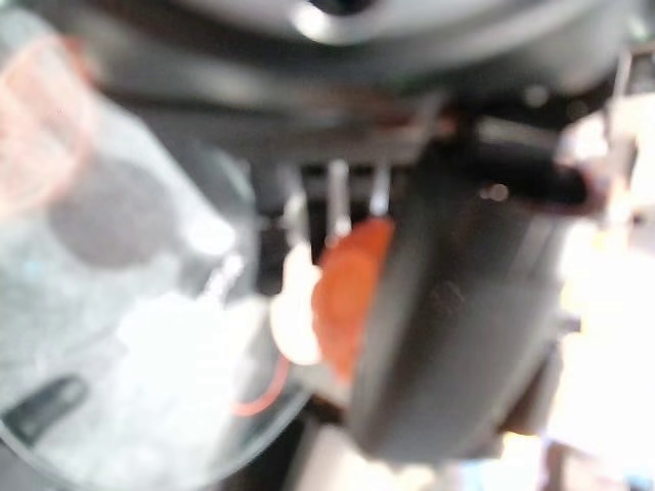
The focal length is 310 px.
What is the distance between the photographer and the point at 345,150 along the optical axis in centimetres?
7.4

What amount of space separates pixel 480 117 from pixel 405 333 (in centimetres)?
4.6

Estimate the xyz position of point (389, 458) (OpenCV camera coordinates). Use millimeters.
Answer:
(13, 56, 85)

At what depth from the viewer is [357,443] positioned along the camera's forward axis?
93 millimetres

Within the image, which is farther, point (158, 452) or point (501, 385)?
point (158, 452)

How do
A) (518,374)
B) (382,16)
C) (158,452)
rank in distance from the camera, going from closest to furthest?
(382,16)
(518,374)
(158,452)

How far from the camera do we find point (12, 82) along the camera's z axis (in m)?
0.26

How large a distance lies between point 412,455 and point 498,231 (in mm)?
63

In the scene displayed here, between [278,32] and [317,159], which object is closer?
[278,32]

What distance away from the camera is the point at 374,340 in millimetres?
77

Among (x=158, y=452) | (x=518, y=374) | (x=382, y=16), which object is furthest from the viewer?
(x=158, y=452)

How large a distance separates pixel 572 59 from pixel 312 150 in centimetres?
5.0

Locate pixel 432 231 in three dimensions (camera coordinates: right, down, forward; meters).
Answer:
(0.018, -0.005, 0.061)

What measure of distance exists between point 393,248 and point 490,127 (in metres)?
0.03

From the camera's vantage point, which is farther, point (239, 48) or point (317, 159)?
point (317, 159)

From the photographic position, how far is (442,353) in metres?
0.07

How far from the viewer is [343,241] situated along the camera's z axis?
0.14 meters

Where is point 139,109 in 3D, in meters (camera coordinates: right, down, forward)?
(-0.039, -0.029, 0.061)

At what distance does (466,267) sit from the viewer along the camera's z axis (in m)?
0.06

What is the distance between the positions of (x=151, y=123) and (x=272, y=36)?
32mm

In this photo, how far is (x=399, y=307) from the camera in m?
0.07

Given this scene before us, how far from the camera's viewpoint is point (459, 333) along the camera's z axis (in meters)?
0.06
